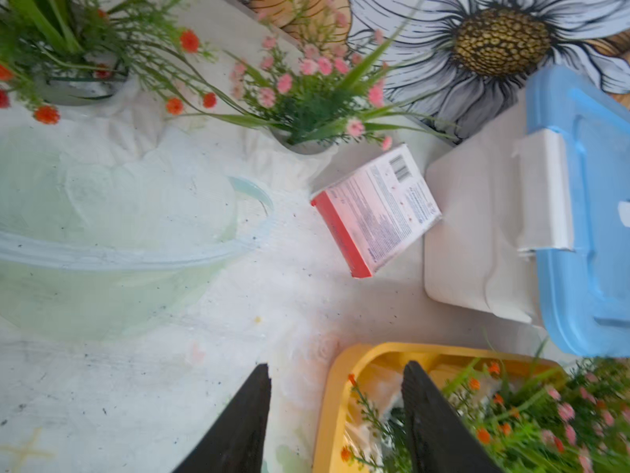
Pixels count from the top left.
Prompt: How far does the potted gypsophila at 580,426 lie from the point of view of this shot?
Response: 24.2 centimeters

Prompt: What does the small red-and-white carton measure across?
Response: 13.4 centimeters

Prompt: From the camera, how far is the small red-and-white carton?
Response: 30.3 centimeters

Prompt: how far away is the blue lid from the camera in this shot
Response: 23.6 centimeters

